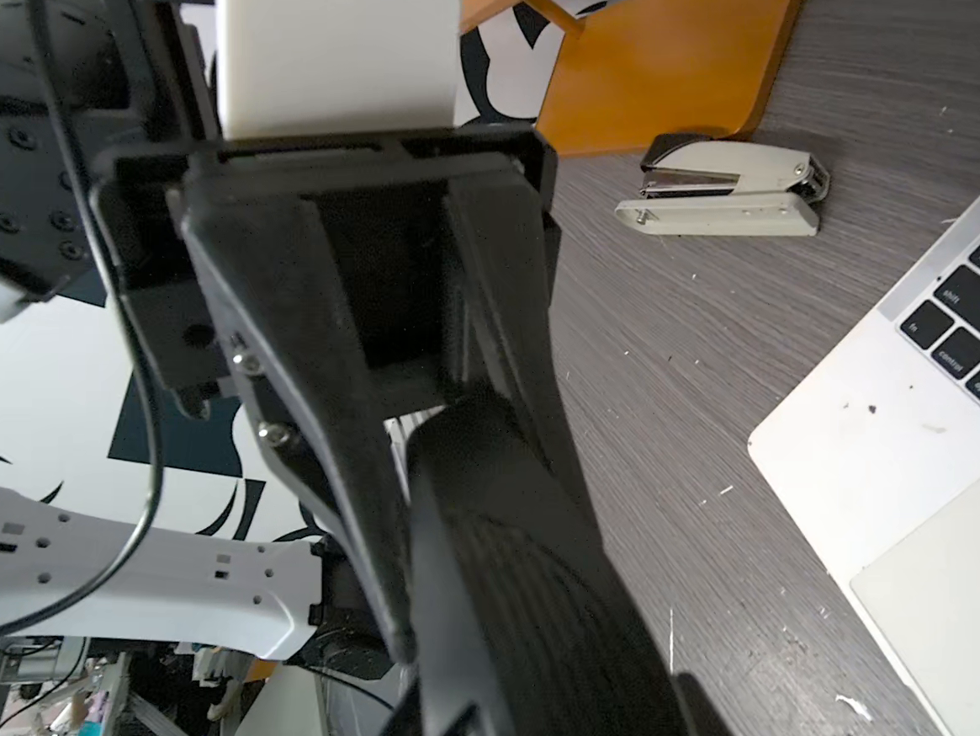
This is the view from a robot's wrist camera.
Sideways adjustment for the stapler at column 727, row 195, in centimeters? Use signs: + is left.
-9.5
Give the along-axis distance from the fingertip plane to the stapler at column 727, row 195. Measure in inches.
11.6
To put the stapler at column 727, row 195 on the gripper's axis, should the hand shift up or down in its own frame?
up
